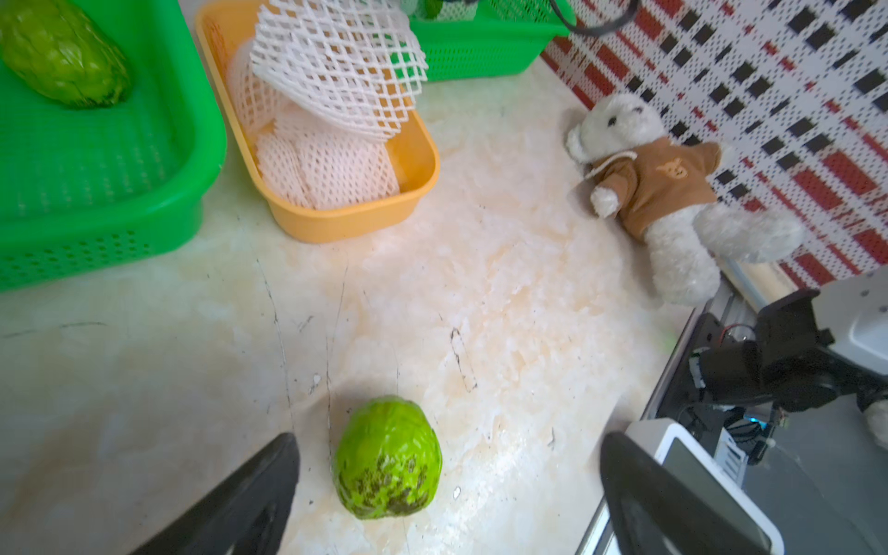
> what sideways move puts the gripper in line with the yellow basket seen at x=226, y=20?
Left: 21.1 centimeters.
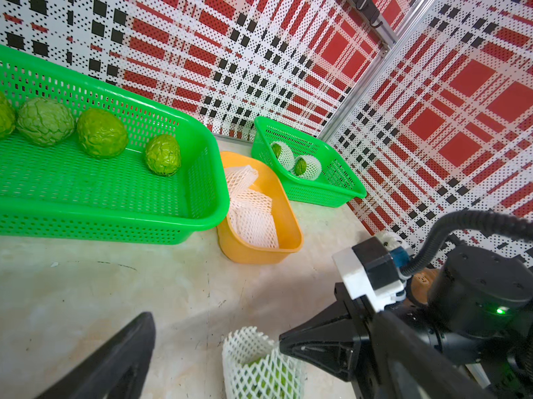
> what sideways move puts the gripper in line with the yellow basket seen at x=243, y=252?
Left: 3.2 centimeters.
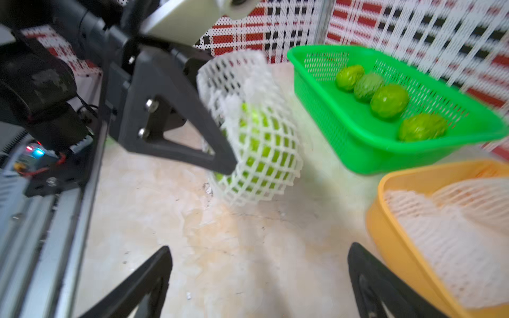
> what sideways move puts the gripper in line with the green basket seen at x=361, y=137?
Right: 13.8 centimeters.
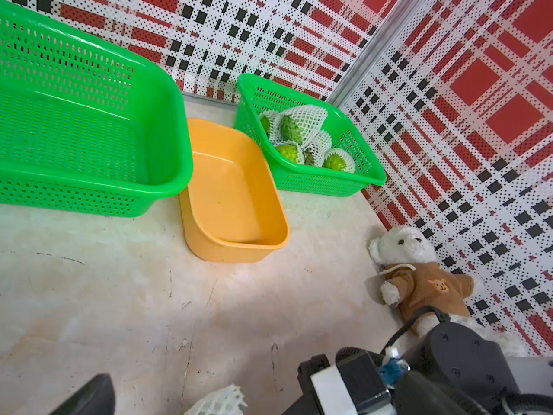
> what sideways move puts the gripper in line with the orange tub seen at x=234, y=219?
Left: 3.4 centimeters.
